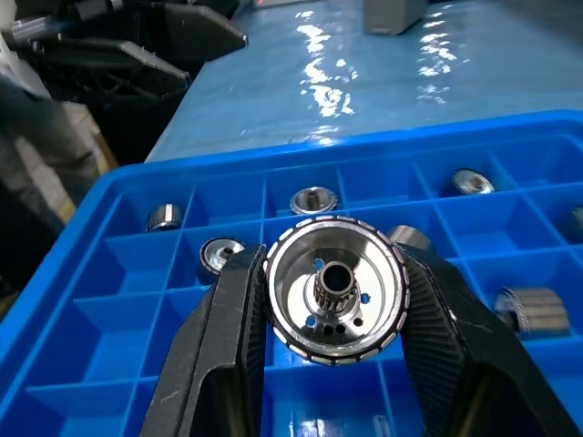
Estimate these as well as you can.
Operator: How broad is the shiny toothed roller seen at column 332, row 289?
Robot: 32 millimeters
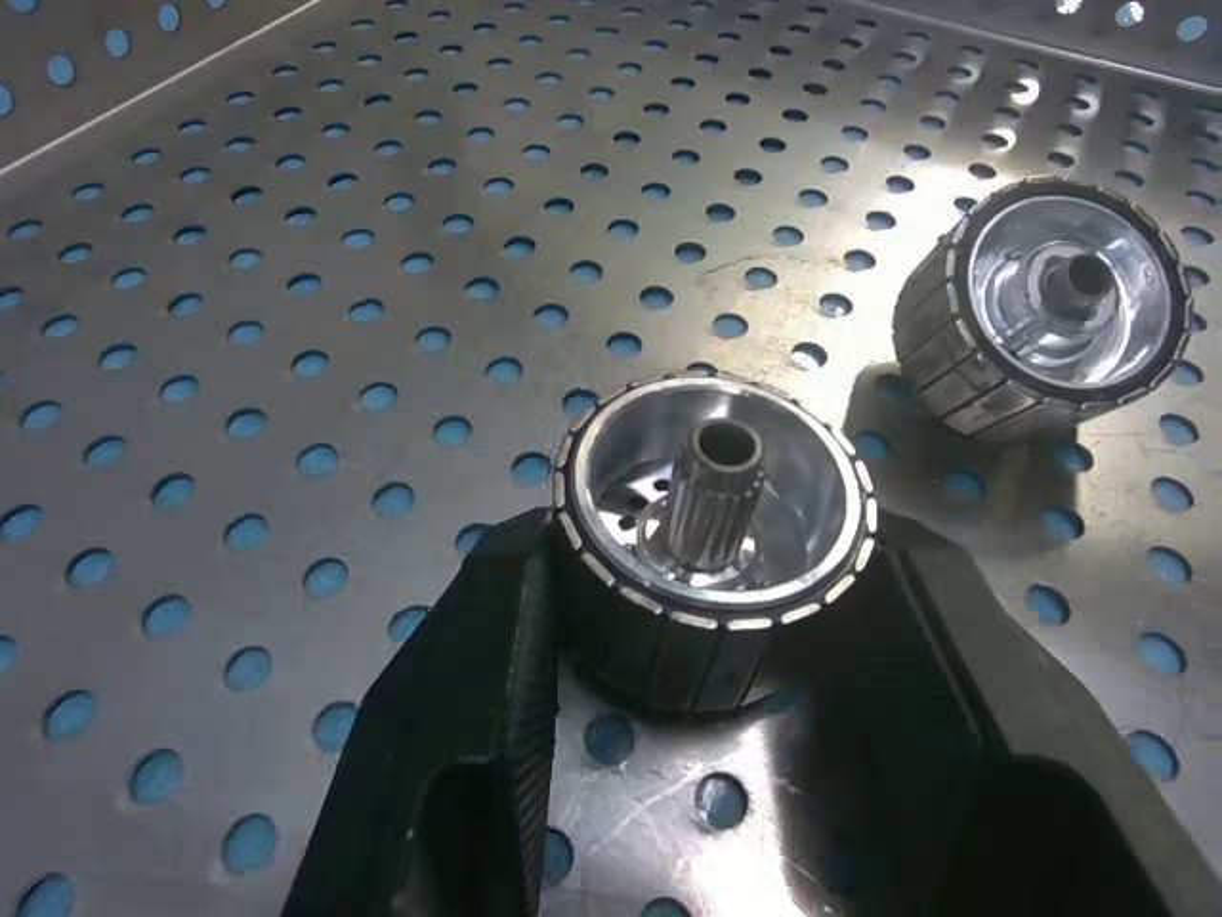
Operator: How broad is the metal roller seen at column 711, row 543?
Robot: 37 millimeters
